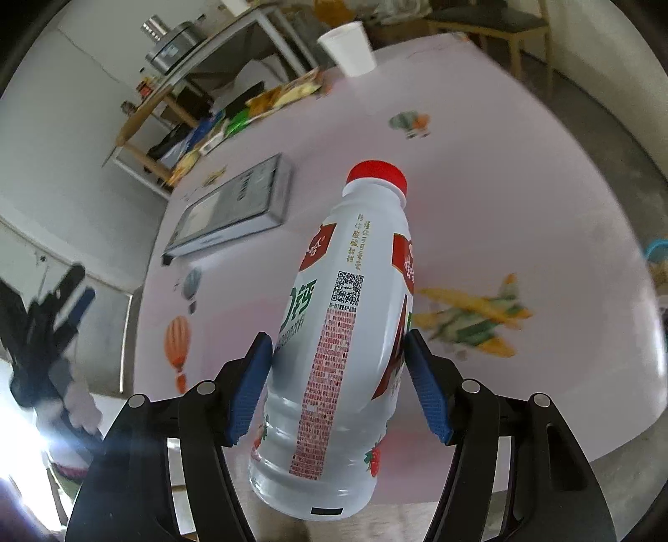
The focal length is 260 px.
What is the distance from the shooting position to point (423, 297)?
0.149m

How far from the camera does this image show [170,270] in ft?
1.028

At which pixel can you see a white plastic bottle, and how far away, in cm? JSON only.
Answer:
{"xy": [334, 270], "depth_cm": 9.8}

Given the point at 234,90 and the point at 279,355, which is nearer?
the point at 279,355

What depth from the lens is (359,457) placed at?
0.079 m

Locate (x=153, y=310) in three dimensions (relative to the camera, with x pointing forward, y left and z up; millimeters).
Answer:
(299, 275, -53)

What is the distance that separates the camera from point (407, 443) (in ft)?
0.389

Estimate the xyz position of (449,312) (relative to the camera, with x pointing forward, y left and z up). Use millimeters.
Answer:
(139, -62, -22)

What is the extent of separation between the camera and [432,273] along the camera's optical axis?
0.500ft

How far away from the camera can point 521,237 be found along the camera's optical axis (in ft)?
0.436

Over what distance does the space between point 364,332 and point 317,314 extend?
1.8 cm

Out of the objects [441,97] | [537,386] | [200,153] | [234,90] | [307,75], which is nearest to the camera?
[537,386]

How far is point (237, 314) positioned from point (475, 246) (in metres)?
0.198

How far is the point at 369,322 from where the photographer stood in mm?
92

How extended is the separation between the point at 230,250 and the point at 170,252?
0.347ft

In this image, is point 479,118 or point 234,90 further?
point 234,90

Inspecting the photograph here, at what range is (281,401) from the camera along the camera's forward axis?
8.3 cm

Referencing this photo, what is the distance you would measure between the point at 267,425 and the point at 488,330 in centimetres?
12.1
